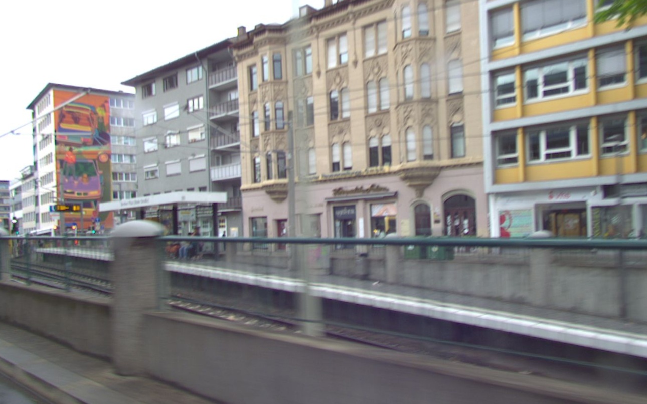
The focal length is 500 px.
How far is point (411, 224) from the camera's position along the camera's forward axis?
31.8 meters

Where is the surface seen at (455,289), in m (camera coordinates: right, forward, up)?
(3.82, 14.41, -2.46)

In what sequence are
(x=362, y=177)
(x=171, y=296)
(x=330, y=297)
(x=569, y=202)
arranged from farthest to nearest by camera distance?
(x=362, y=177), (x=569, y=202), (x=171, y=296), (x=330, y=297)

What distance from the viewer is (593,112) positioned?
81.4 feet

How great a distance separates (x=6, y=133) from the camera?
499 inches

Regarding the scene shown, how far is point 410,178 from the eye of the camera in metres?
30.9

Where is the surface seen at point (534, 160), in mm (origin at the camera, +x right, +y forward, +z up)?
(11394, 27086, 2161)

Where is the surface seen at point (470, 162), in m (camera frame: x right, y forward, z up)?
(8.46, 29.00, 2.24)

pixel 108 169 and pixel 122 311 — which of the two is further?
pixel 108 169

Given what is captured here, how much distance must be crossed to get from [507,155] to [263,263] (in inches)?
1062

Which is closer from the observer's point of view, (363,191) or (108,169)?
(363,191)

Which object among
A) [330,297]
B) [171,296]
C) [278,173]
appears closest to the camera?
[330,297]

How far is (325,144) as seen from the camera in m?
36.1

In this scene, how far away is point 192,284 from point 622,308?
1577 centimetres

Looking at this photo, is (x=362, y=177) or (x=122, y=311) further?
(x=362, y=177)

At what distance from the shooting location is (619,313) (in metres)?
11.4

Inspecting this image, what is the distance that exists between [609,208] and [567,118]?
5.25 m

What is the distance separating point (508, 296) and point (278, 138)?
89.4 ft

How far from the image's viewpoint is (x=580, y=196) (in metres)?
25.6

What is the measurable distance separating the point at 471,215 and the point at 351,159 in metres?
9.39

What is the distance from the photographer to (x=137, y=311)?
52.4 ft

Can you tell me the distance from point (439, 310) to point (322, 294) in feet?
12.6

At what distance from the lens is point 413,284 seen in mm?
15448
